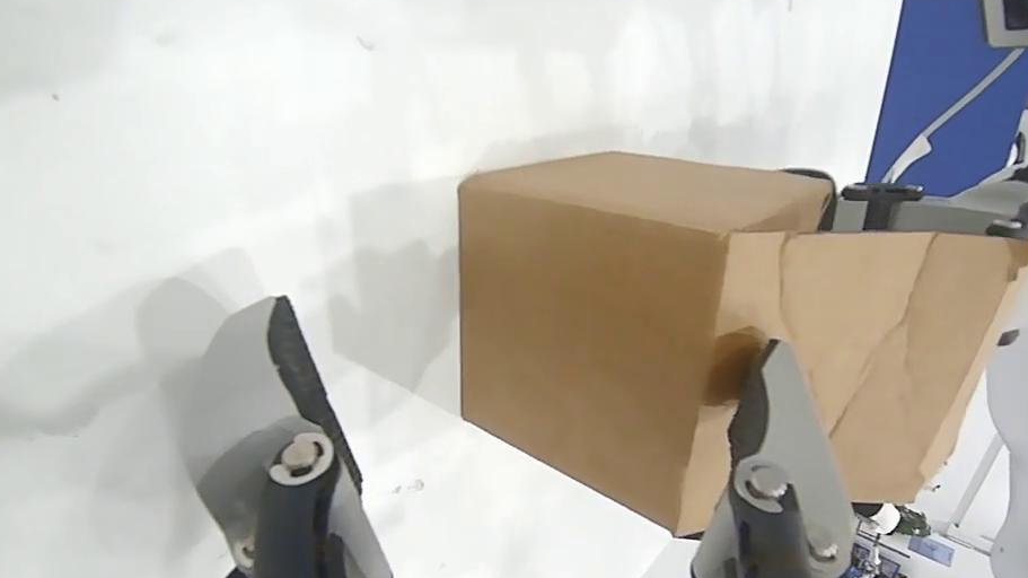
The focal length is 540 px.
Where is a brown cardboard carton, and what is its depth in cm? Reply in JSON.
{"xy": [623, 288], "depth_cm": 12.7}
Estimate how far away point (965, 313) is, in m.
0.133
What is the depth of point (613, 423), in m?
0.140
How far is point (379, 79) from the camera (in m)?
0.126
